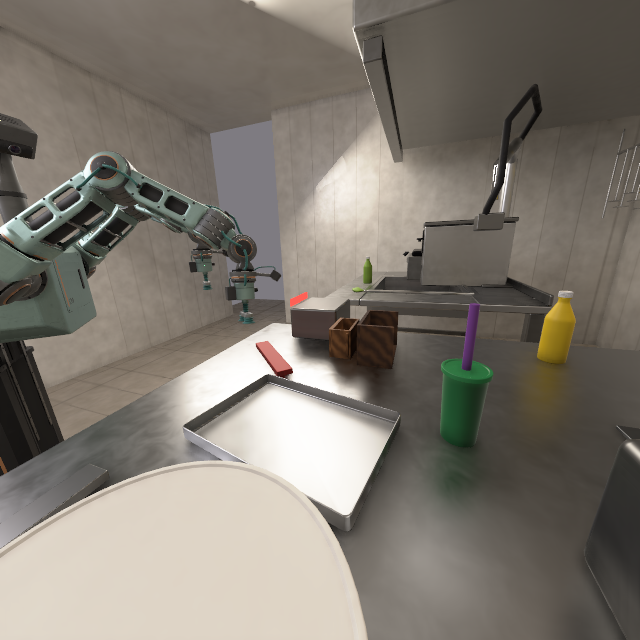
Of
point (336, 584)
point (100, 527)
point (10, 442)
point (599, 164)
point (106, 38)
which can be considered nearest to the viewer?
point (336, 584)

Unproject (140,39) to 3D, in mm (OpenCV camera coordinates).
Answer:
(-1551, -2424, 2270)

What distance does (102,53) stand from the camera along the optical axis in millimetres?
2414

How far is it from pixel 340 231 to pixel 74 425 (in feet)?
11.102

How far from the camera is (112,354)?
3.024 meters

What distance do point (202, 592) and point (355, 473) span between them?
32.9 centimetres

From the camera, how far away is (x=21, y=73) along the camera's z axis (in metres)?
2.211

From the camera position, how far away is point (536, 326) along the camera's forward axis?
1.405 m

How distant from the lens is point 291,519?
19.9 cm

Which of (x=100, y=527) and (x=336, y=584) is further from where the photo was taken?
(x=100, y=527)

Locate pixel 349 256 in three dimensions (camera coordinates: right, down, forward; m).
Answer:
(0.417, -0.898, 3.716)

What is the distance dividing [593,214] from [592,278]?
675mm

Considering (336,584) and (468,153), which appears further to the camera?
(468,153)

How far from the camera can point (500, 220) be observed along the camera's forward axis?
1.418m

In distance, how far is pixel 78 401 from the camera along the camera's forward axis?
2.259 meters

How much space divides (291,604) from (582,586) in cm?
36.7

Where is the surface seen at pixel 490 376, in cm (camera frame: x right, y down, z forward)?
(29.3, 9.7, 45.1)

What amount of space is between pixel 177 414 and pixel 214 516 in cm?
50.0

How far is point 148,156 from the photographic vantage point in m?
3.273

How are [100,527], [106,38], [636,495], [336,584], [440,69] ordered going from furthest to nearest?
1. [106,38]
2. [440,69]
3. [636,495]
4. [100,527]
5. [336,584]

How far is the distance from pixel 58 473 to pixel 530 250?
3975mm

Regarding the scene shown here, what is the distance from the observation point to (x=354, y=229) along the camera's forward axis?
11.788 feet

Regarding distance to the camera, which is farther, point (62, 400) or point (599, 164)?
point (599, 164)
